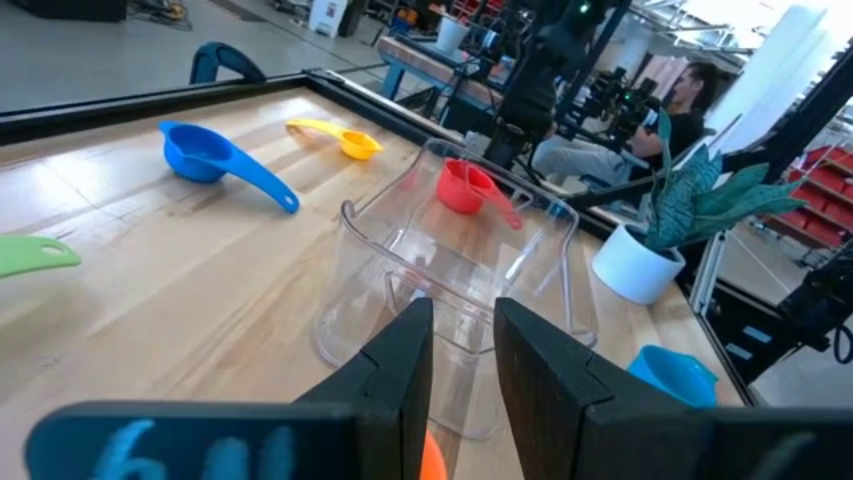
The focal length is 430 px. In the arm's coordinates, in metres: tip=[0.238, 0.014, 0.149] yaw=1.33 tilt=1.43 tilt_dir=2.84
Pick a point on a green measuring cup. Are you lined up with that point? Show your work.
Green measuring cup: at (31, 254)
Going straight down, the gripper lands: below the image
Gap right in the image ≈ -0.194 m
Gap up in the image ≈ 0.118 m
Image right, in the arm's axes = (cos(yaw), sin(yaw)) = (cos(1.33), sin(1.33)) = (0.238, 0.971)
Image up, in the arm's axes = (-sin(yaw), cos(yaw)) = (-0.971, 0.238)
Move = gap right * image right + gap up * image up = -0.194 * (0.238, 0.971) + 0.118 * (-0.971, 0.238) = (-0.161, -0.160) m
Target = tip + move = (0.238, 0.014) + (-0.161, -0.160) = (0.077, -0.146) m
Length of the move = sqrt((-0.161)^2 + (-0.160)^2) = 0.227 m
Lined up (within 0.02 m)? 0.227 >= 0.02, so no
